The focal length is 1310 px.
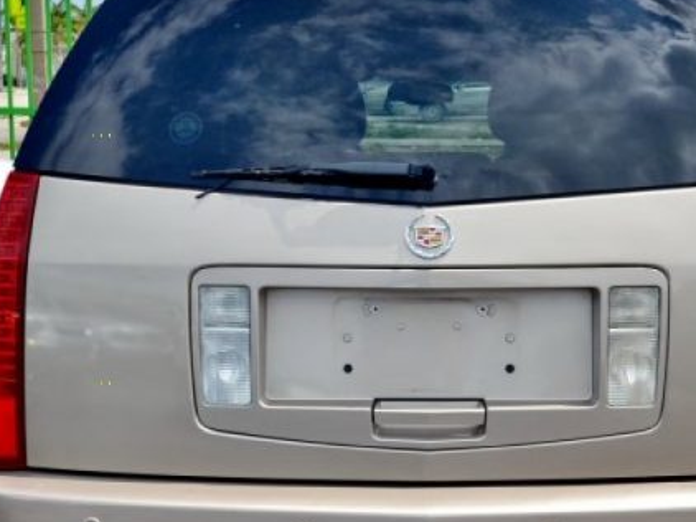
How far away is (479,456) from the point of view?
2627 mm

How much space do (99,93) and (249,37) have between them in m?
0.34

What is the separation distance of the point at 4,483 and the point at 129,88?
865mm

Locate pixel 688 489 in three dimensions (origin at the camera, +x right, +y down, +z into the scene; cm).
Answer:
(69, 46, 263)

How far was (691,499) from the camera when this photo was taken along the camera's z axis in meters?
2.61

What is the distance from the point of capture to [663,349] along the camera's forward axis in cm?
263

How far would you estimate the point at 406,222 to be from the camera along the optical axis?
2602 millimetres

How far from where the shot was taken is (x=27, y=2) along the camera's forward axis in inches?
363

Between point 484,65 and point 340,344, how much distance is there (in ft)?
2.13

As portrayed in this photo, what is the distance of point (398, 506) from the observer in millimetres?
2593

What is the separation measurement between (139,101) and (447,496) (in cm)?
104

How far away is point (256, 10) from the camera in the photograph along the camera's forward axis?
9.29 feet

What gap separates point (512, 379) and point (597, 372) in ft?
0.57

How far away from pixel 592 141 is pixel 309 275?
0.64 meters

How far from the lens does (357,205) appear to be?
8.63 feet

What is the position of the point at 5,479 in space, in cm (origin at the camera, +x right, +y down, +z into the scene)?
(-71, 46, 278)

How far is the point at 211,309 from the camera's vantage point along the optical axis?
2.67 metres

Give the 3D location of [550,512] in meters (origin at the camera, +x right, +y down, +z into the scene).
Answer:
(0.40, 0.50, 2.59)
